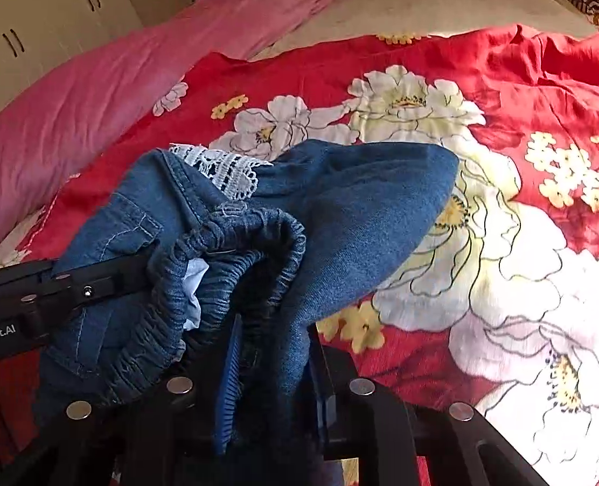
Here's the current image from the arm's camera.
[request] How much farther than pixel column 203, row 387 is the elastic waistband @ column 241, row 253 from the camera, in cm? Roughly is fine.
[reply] 5 cm
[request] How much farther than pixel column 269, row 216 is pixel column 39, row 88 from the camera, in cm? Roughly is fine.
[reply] 31 cm
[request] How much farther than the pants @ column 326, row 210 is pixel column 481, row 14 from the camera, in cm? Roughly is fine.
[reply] 42 cm
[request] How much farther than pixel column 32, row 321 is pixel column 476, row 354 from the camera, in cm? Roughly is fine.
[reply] 5 cm
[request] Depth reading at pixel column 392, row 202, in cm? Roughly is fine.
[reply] 15 cm
